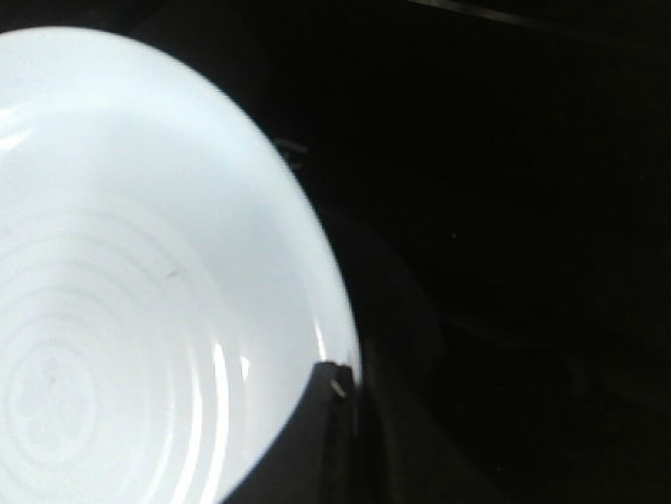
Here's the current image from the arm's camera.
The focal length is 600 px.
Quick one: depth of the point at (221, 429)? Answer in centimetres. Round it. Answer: roughly 14 cm
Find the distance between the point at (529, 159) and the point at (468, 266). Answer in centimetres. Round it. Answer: roughly 4 cm
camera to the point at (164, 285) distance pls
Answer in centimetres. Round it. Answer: roughly 14 cm
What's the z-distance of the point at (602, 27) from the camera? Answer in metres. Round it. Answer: roughly 0.18 m
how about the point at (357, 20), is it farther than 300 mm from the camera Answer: no
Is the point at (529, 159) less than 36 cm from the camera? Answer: yes
